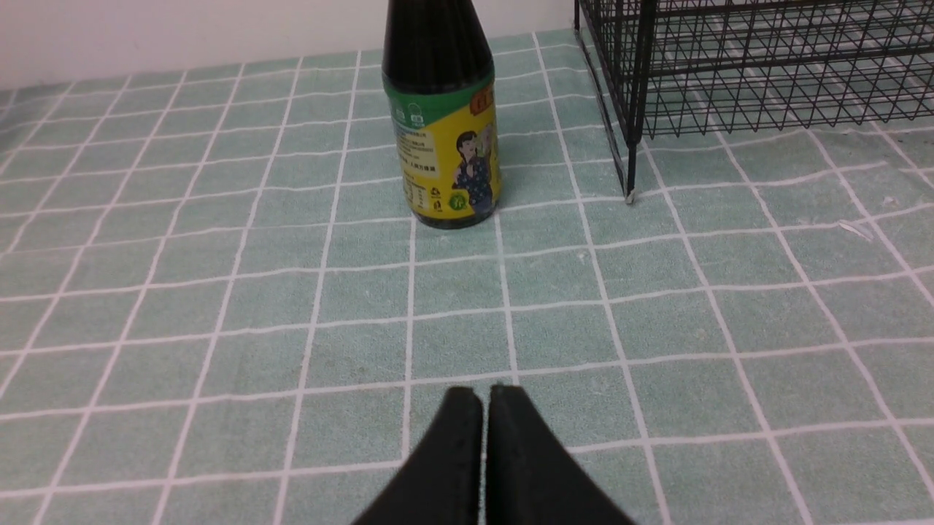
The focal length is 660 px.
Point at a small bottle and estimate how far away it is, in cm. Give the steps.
Position in the image: (439, 74)
Edge pixels: (391, 116), (495, 110)
Size in the image = sqrt((495 - 391)^2 + (116 - 110)^2) = 104 px
Physical size: about 5.3 cm
Distance from the camera = focal length * physical size / size in the image = 660 * 5.3 / 104 = 33.6 cm
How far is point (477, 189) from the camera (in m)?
0.36
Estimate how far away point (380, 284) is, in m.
0.34
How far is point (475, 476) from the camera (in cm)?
8.7
